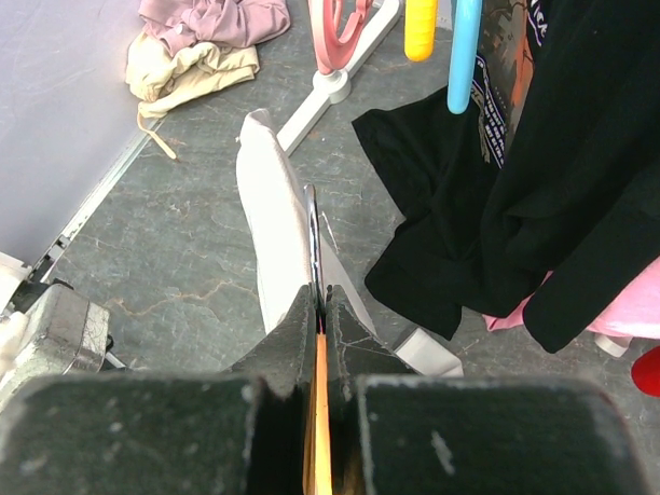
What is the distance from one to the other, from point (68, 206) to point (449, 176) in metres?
0.65

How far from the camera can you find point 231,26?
695mm

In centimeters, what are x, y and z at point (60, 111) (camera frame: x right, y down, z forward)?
(-42.4, -21.4, 65.7)

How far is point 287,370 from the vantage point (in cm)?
7.7

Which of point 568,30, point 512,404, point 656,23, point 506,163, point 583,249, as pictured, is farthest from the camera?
point 506,163

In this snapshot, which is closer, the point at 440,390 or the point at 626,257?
the point at 440,390

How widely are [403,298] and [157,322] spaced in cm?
35.0

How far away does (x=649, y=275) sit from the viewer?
0.793 feet

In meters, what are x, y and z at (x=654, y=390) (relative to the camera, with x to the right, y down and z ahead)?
(0.290, 0.128, 0.373)

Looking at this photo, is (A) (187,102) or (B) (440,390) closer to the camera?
(B) (440,390)

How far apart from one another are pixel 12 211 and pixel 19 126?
138mm

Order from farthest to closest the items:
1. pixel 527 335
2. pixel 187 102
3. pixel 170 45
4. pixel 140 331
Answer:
pixel 187 102
pixel 170 45
pixel 140 331
pixel 527 335

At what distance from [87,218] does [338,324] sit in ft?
2.35

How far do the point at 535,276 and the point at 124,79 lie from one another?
0.71m

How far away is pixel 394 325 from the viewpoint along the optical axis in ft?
1.76

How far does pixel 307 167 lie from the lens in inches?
25.29

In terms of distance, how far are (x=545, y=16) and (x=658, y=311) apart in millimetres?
229

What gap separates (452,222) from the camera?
20.40 inches

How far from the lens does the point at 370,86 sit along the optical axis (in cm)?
67.1

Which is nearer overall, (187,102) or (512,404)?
(512,404)

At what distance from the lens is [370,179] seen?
0.61 meters

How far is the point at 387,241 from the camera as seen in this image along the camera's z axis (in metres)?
0.58

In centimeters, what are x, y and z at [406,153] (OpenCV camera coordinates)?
(10.6, -13.1, 59.0)
